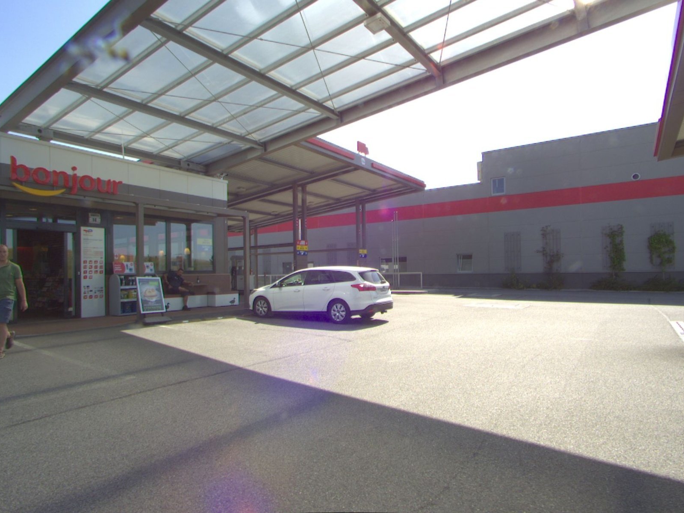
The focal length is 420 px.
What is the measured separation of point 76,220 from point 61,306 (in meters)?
2.82

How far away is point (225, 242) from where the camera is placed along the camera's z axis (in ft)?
50.3

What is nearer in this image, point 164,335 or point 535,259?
point 164,335

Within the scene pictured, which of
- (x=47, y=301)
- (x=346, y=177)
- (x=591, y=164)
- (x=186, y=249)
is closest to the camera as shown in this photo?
(x=47, y=301)

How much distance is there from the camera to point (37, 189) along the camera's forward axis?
9047 millimetres

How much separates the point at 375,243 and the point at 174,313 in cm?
2335

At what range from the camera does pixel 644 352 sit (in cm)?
748

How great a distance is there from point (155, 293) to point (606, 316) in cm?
1333

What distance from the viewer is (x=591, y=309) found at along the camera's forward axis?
600 inches

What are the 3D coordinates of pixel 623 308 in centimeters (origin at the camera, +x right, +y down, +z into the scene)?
(1061, 187, 1566)

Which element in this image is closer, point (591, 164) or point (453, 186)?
point (591, 164)

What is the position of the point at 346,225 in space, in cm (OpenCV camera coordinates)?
(43, -251, 3561)

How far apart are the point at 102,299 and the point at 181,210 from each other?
3.62 meters

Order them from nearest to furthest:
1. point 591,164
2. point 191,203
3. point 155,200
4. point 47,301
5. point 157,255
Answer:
point 155,200 → point 191,203 → point 47,301 → point 157,255 → point 591,164

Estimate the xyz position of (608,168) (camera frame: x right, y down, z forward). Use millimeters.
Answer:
(15863, -5031, 24897)

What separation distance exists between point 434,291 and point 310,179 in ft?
31.9

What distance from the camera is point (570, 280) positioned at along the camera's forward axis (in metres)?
25.8

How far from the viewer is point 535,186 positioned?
27.2m

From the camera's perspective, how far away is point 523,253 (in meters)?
27.5

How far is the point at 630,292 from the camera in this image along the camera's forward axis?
23.4 metres

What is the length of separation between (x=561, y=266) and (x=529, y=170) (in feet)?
20.7

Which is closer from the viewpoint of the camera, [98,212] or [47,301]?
[98,212]

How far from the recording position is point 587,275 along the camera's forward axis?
25.3 metres
